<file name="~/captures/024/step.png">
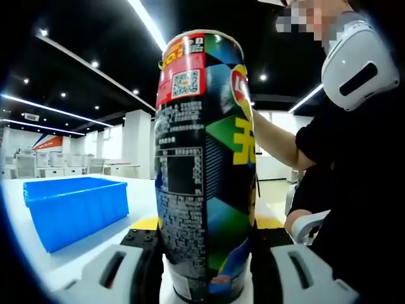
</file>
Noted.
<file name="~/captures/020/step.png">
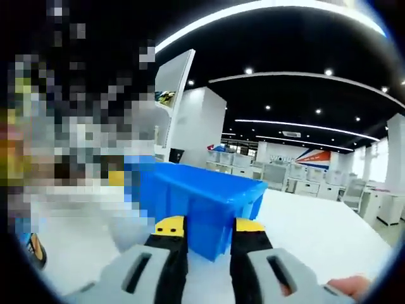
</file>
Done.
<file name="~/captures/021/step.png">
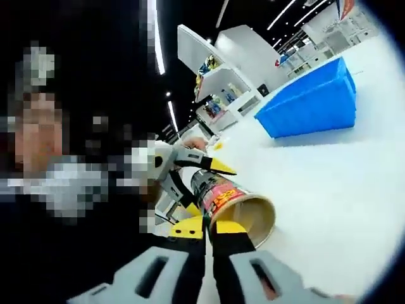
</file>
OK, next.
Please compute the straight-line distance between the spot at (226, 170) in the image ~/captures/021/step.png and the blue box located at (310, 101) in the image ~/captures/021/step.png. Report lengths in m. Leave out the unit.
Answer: 0.18
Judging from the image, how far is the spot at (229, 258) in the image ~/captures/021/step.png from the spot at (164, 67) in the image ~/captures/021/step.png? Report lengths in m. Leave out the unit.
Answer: 3.13
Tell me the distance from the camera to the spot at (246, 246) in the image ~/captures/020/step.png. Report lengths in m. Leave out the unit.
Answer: 0.06
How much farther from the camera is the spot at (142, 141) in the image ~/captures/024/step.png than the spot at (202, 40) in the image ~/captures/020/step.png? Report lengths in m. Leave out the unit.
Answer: 2.06
